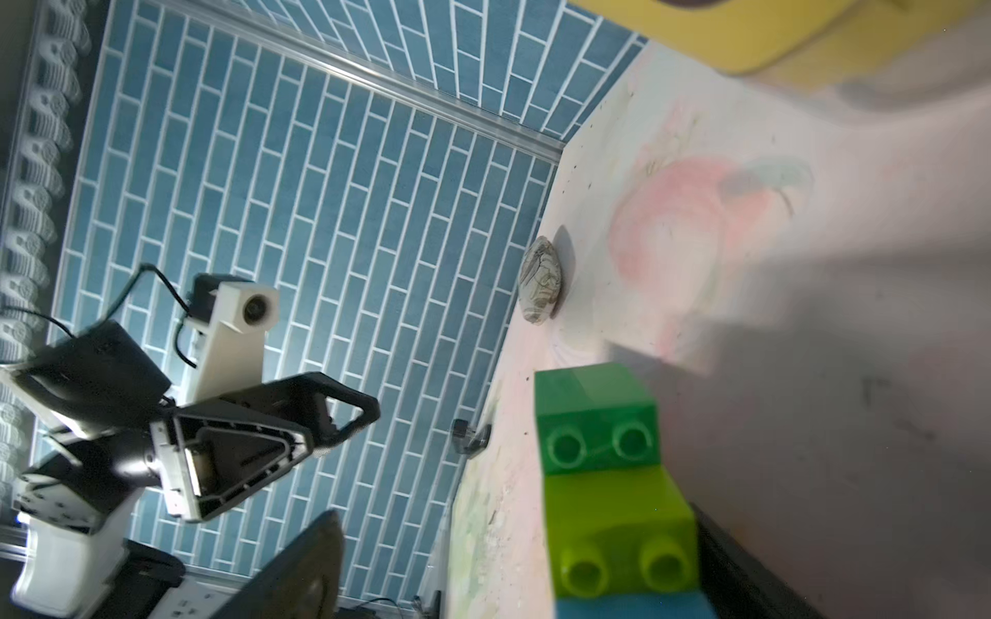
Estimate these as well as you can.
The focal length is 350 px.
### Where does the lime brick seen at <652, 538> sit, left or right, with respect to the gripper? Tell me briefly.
Right, I think.

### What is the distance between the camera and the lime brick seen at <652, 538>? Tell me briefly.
It's about 0.065 m away.

